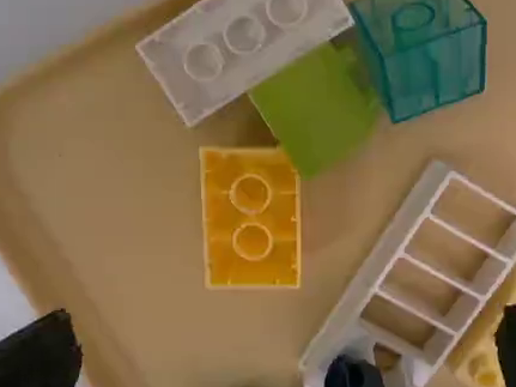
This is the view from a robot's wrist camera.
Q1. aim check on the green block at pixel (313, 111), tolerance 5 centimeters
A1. Yes

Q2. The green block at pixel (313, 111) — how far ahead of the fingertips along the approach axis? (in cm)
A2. 6.5

